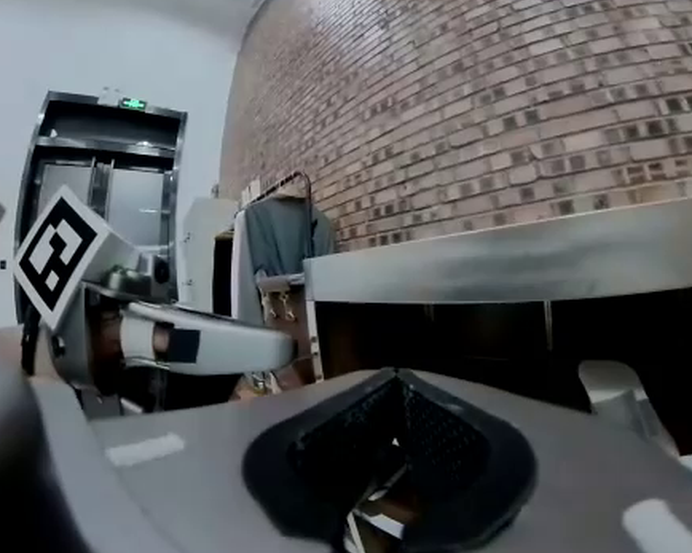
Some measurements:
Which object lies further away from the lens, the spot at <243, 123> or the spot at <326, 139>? The spot at <243, 123>.
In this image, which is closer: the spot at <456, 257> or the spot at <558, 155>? The spot at <456, 257>.
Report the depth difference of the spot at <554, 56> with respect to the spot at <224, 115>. -2.64 metres.
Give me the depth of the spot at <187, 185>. 2.82 metres.
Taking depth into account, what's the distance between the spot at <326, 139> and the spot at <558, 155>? 1.14 metres.
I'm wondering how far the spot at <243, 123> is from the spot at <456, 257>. 2.95 metres.
